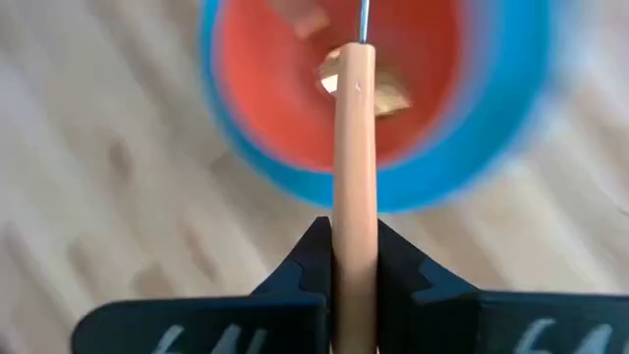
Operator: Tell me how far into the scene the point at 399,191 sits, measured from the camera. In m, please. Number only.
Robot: 0.238
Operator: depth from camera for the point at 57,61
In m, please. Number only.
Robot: 0.309
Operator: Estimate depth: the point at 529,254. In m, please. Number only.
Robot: 0.240
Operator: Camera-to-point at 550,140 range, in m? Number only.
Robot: 0.229
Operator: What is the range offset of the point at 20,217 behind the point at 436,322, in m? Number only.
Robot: 0.282
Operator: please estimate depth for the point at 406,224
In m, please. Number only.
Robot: 0.257
